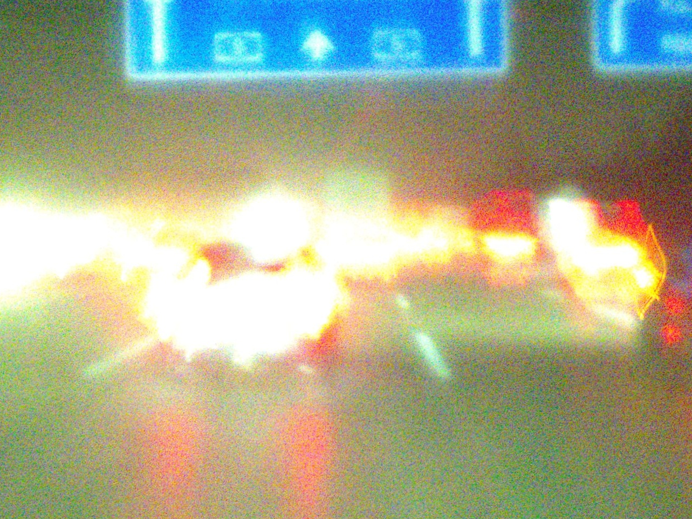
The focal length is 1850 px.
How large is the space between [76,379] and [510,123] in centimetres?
2680

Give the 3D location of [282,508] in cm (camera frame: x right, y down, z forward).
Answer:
(-35, 136, 1018)

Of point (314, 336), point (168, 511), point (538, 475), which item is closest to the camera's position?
point (168, 511)

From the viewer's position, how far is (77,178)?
43825 millimetres

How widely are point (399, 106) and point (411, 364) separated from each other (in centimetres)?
612

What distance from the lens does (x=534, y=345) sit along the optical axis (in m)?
43.9

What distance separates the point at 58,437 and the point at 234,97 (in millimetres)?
30830

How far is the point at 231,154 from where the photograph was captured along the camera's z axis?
44.0 meters

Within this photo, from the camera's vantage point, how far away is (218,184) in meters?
44.1

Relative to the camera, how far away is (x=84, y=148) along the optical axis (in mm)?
43824

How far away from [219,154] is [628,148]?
383 inches

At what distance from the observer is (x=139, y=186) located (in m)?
44.0

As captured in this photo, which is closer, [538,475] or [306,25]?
[538,475]

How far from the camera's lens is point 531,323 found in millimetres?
44097

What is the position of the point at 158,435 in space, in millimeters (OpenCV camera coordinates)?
(-1397, 1302, 13751)

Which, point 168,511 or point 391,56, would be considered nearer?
point 168,511

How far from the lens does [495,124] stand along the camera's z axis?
144 feet

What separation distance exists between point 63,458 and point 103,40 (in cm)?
3209

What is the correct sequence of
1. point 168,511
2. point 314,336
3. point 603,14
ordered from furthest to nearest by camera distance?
point 603,14, point 314,336, point 168,511

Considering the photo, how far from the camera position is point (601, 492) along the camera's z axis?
35.8ft

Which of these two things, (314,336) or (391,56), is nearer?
(314,336)

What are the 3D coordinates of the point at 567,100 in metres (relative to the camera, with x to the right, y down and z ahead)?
(5.26, -3.76, 43.80)

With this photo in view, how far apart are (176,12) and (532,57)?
8479mm
